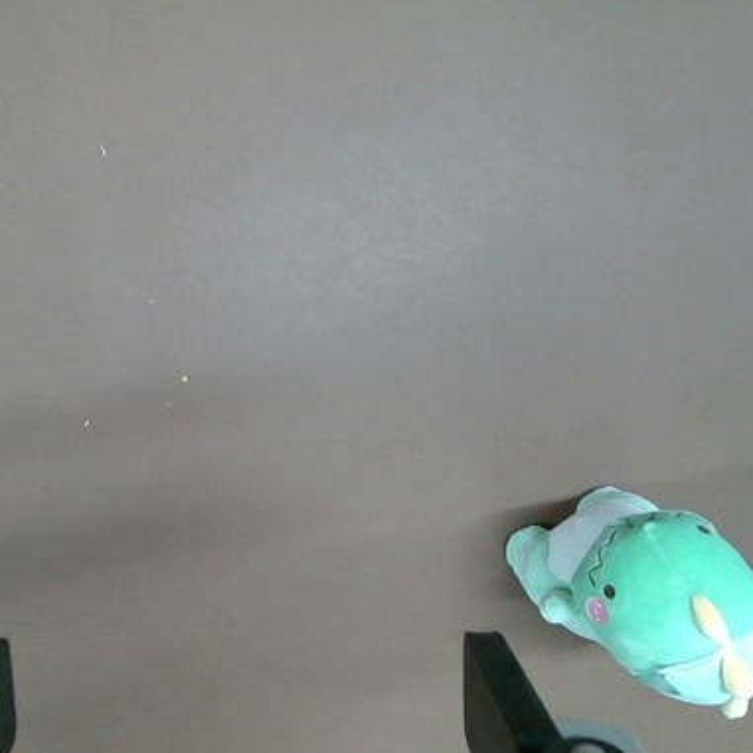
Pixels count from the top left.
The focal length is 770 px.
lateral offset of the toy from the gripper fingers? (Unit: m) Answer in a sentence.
Measured sideways from the fingers, the position of the toy is 0.214 metres to the right.
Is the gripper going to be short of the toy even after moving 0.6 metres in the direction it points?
No.
